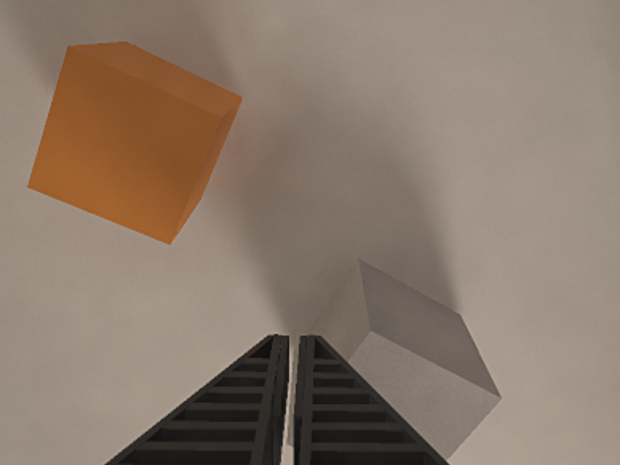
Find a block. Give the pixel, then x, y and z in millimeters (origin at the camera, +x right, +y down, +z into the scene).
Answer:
[131,138], at (-40, -21, 116)

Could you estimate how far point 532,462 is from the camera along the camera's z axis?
0.198 meters

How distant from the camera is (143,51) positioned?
0.455 ft

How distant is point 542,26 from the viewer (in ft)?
0.448

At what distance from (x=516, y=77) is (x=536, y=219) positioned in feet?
0.151

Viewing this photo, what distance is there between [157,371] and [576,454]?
0.165 m

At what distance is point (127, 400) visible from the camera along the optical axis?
7.40 inches

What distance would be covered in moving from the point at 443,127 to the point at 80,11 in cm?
10.6

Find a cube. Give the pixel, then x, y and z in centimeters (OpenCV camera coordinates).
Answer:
(406,355), at (2.5, 3.1, 12.8)

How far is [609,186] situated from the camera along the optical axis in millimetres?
154

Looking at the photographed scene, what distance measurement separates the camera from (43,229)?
0.534 ft

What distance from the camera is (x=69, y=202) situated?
4.82 inches

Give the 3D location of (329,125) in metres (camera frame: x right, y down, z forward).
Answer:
(0.006, -0.032, 0.149)

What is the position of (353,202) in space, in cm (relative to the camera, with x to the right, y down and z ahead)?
(1.4, -1.0, 15.8)

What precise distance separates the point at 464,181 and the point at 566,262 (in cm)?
4.7

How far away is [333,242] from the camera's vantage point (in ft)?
0.534
